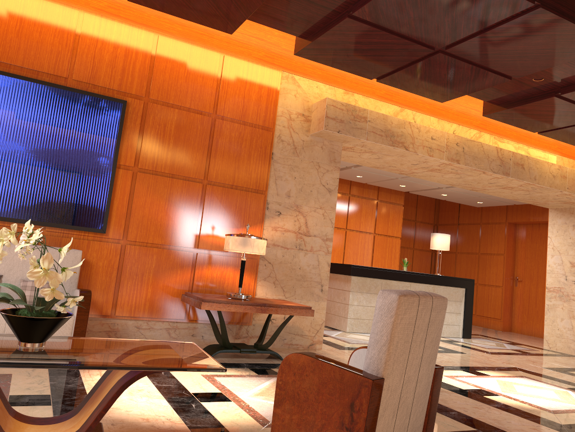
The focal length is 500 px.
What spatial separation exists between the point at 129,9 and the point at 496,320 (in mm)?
10997

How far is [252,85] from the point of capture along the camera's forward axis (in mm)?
6182

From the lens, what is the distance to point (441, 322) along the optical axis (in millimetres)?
2625

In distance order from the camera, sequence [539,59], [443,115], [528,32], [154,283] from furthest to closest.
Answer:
[443,115], [154,283], [539,59], [528,32]

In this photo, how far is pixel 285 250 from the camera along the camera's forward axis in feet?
20.6

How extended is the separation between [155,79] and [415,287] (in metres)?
6.05

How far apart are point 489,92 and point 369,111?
1.48 meters

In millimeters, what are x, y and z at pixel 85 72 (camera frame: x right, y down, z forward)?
(-2151, -1317, 5302)

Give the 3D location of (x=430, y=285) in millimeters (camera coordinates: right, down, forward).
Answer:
(2682, 1675, 9338)

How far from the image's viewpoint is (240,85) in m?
6.11

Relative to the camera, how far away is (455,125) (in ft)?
25.5

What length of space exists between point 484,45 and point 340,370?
3.68 metres

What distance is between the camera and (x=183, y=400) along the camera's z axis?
352 cm

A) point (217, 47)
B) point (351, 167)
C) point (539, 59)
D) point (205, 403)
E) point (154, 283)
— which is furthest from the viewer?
point (351, 167)

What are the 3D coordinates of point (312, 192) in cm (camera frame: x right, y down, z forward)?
(33, -4, 651)

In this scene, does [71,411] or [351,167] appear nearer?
[71,411]

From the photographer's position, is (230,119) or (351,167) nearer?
(230,119)

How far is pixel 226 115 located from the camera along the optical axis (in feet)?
19.7

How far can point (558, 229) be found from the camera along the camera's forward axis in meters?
9.82

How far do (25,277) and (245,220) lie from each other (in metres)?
2.42

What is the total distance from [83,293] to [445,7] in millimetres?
4018

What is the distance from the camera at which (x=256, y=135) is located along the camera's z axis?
6.16 meters
